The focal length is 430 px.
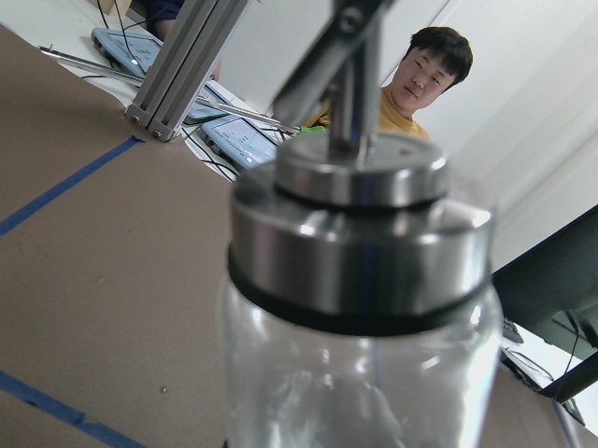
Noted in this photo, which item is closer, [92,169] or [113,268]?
[113,268]

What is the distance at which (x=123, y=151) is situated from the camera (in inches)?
20.18

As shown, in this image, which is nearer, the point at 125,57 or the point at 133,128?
the point at 133,128

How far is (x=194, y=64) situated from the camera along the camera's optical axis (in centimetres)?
52.4

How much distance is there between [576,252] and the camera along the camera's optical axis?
0.73 metres

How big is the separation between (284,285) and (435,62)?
1.31 metres

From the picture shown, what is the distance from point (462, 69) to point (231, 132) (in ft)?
2.80

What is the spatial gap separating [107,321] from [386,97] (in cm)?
134.1

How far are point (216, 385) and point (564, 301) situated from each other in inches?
28.64

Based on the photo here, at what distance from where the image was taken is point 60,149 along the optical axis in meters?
0.45

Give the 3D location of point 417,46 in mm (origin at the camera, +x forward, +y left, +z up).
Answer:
(1431, -388, 585)

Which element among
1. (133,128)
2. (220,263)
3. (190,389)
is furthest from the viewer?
(133,128)

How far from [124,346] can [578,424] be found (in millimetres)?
810

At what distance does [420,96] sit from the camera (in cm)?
146.7

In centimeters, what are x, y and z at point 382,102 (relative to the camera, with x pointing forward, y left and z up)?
(148.3, -28.3, 41.4)

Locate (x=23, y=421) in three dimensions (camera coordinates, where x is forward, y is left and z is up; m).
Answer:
(0.253, 0.163, -0.117)

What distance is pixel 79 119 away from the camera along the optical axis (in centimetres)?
50.5

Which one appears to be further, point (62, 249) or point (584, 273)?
point (584, 273)

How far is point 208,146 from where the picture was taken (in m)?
0.89

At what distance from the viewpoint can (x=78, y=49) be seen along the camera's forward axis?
839mm

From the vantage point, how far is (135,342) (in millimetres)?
338

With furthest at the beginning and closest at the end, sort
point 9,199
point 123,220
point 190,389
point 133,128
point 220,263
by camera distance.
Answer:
point 133,128 > point 220,263 > point 123,220 > point 9,199 > point 190,389

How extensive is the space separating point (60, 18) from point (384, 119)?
0.97 m
